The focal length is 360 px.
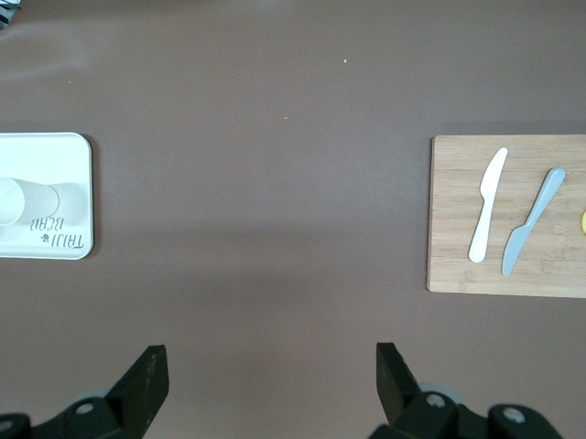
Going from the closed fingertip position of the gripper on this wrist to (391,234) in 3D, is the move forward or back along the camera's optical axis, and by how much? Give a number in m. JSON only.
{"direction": "forward", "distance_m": 0.393}

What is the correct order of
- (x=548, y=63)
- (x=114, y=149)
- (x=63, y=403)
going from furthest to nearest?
(x=63, y=403)
(x=114, y=149)
(x=548, y=63)

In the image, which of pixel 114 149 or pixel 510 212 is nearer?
pixel 510 212

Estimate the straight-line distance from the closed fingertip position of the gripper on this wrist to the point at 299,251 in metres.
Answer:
0.413

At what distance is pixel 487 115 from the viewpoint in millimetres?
529

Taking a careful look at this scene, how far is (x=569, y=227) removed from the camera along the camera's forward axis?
51.1 cm

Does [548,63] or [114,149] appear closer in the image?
[548,63]

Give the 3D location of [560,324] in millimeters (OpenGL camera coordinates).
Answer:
(403, -157, -533)

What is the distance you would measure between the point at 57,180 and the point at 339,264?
0.512 metres

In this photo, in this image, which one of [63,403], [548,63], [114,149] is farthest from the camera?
[63,403]

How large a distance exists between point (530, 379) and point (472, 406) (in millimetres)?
98

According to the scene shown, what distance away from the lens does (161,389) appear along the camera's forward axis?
143 mm

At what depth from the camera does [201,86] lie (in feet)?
1.899

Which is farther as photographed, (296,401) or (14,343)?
(14,343)

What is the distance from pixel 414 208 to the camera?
21.67 inches

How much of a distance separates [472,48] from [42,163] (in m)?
0.736

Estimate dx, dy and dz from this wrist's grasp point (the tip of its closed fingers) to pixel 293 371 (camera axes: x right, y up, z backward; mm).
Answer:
(8, -192, -426)

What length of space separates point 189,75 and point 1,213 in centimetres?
36.5

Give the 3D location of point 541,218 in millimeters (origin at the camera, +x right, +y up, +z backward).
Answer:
(361, 4, -514)

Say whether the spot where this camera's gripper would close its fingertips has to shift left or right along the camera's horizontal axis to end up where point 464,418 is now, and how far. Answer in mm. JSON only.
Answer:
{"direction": "right", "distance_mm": 59}

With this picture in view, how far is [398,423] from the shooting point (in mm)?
91

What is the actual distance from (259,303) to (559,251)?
1.519ft

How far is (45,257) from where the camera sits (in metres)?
0.628

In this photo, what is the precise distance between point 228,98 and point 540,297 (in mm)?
578

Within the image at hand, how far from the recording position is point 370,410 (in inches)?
22.73

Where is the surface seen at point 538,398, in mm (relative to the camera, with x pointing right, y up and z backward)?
(377, -275, -543)

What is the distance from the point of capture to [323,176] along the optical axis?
1.852ft
